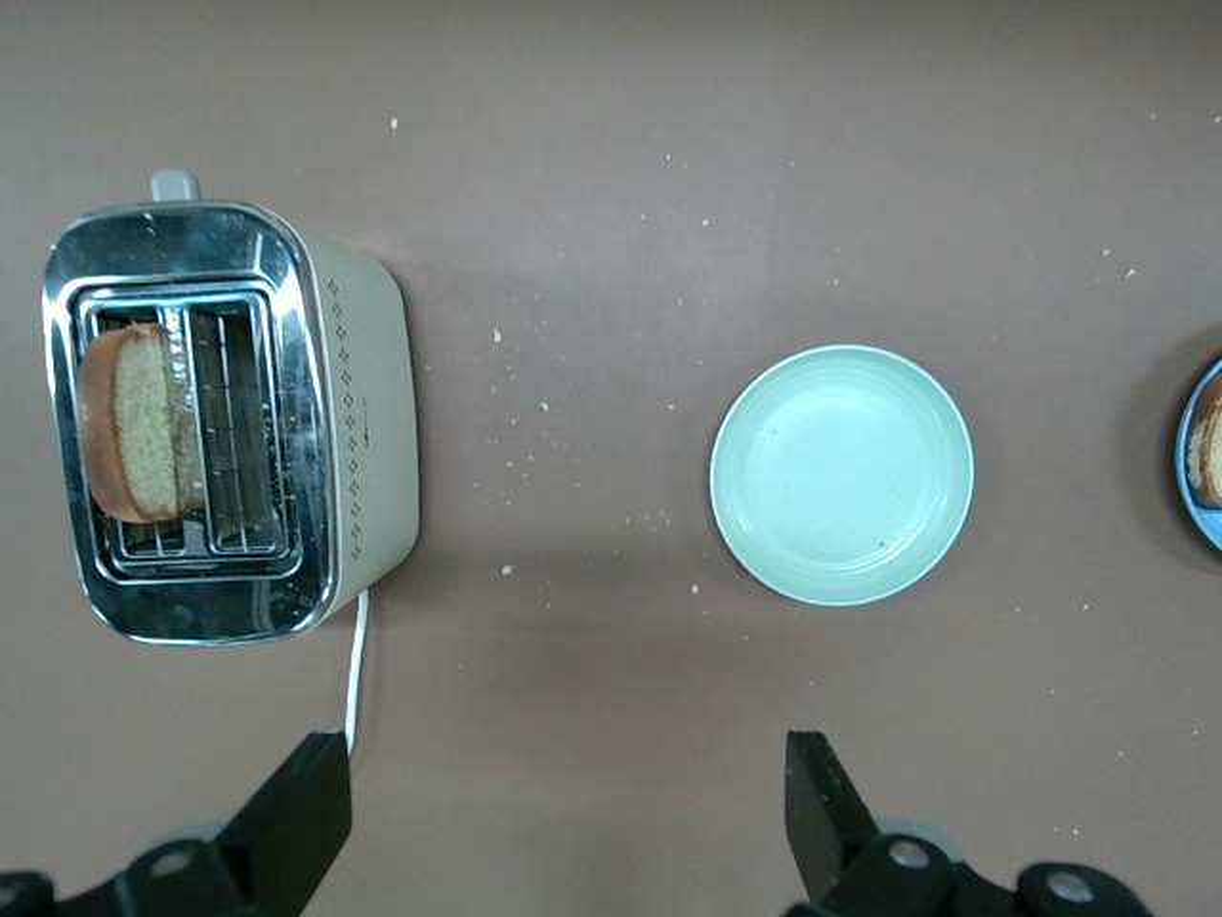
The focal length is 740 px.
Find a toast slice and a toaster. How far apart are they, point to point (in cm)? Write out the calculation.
Toast slice: pixel (138, 438), depth: about 37.4 cm
Toaster: pixel (281, 323), depth: about 39.7 cm
Offset in the image plane: about 8.9 cm
Depth offset = 39.7 - 37.4 = 2.3 cm
Distance = sqrt(offset in the image plane^2 + depth offset^2) = sqrt(8.9^2 + 2.3^2) = 9.2 cm
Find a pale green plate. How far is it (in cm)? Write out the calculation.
Location: (842, 472)
Edges: (711, 475), (972, 475)
Size in pixels = 972 - 711 = 261 px
True size: about 19.9 cm
Distance = focal length * true size / size in pixels = 740 * 19.9 / 261 = 56.4 cm
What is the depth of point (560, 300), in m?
0.570
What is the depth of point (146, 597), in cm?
41.6
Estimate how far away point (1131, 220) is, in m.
0.551
